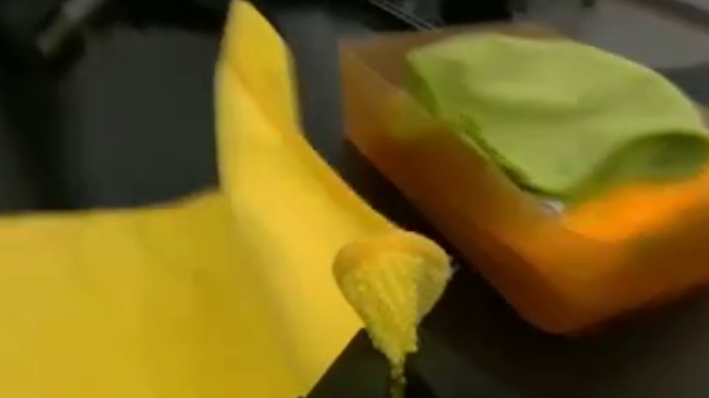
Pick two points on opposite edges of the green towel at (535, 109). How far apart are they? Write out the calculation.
True size ≈ 17.4 cm
Endpoints: (409, 65), (704, 169)
Apparent size = √((704 - 409)² + (169 - 65)²) = 313 px
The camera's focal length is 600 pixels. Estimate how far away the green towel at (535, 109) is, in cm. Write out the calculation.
Distance = focal length × true size / apparent size = 600 × 17.4 / 313 = 33.4 cm
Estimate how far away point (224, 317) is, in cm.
29.7
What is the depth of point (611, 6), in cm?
383.6
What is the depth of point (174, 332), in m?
0.286
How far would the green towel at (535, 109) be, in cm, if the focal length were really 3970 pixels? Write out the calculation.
Distance = focal length × true size / apparent size = 3970 × 17.4 / 313 = 220.7 cm
